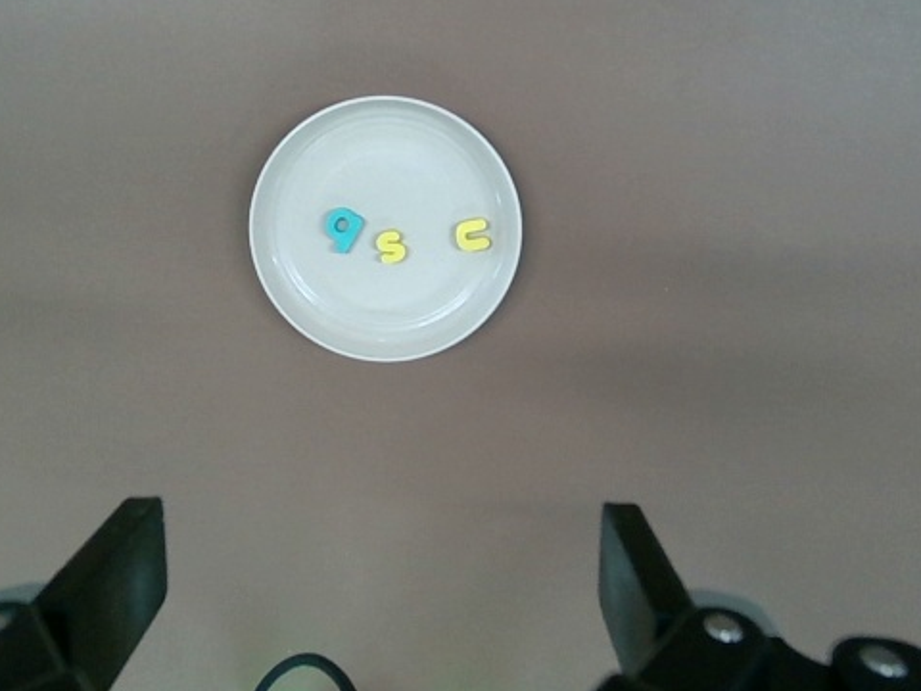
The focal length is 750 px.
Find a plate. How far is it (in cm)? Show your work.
Location: (384, 206)
Endpoints: (250, 229), (520, 229)
Size in the image = 520 - 250 = 270 px
True size: about 19.8 cm
Depth = focal length * true size / size in the image = 750 * 19.8 / 270 = 55.0 cm
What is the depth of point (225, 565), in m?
0.635
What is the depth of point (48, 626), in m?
0.112
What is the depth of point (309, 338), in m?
0.587
